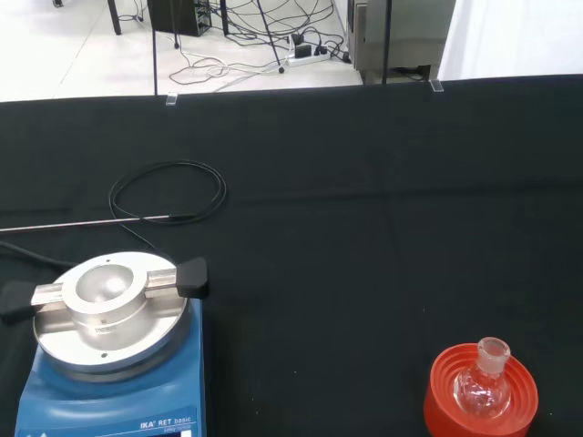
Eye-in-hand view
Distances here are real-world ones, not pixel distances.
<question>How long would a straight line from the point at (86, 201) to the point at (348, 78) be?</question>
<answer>75.9 in</answer>
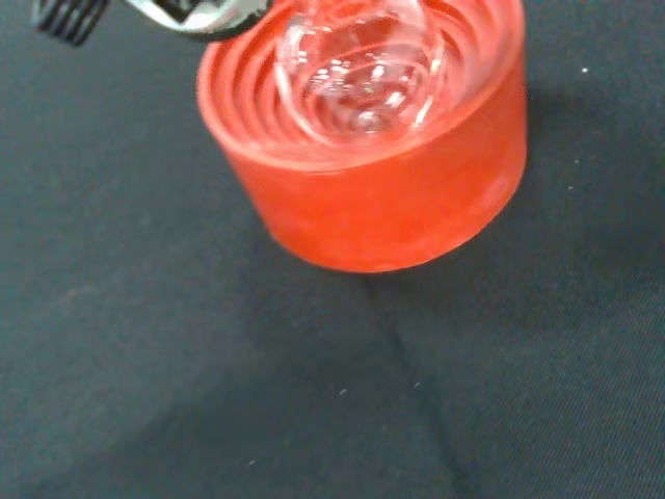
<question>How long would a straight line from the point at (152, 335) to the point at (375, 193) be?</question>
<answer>3.6 in</answer>
